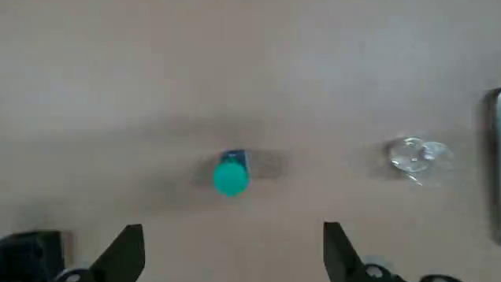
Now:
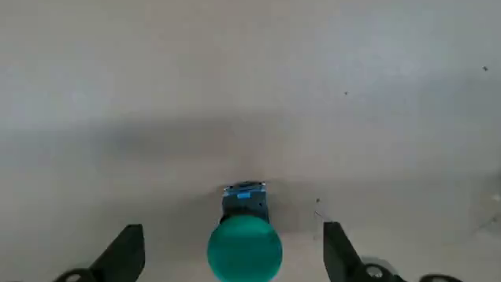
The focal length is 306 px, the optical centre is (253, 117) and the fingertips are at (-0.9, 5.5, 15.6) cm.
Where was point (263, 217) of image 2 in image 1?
[242, 165]
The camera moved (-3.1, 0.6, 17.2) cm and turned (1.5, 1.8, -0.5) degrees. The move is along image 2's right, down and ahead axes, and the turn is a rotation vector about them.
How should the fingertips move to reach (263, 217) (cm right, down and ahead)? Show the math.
In image 1: (242, 165)
Lens distortion: small
Corrected for the turn = (242, 165) rotated by (-1.5, -1.8, 0.5) degrees = (232, 173)
Shift in y = 173 - 217 = -44 px
Pixels from centre = 173 - 117 = 56 px
Depth = (focal length · move down - pixels from centre · move ahead) / shift = (306 · 0.6 - 56 · 17.2) / (-44) = (183.6 - 963.2) / (-44) = -779.6 / (-44) = 17.7 cm
Right of the camera = (x - centre x) · depth / focal length = (263 - 253) · 17.7 / 306 = 0.6 cm
Down from the camera = (y - centre y) · depth / focal length = (217 - 117) · 17.7 / 306 = 5.8 cm
Offset = (right, down, depth) - fingertips = (0.6, 5.8, 17.7) - (-0.9, 5.5, 15.6) = (1.5, 0.3, 2.1) cm
Between the fingers? no
